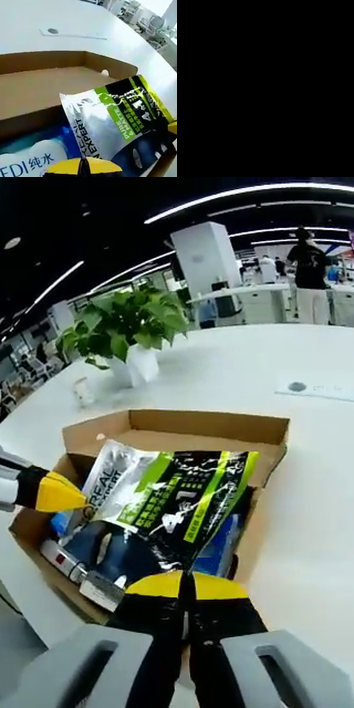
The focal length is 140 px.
What's the depth to the pouch seen at (116, 127)? A rough figure will do. Don't use digits.

One hundred fifty-one millimetres.

Depth of the blue wipes pack seen at (23, 163) from the viewer? A rough figure will do. Don't use digits.

One hundred forty-five millimetres.

From the viewpoint of this shot, is pixel (162, 110) under 410 millimetres away? True or false?

True.

How far is the open box seen at (6, 80) from where the picture was taken? A rough figure will do. Don't use digits.

Two hundred eleven millimetres.

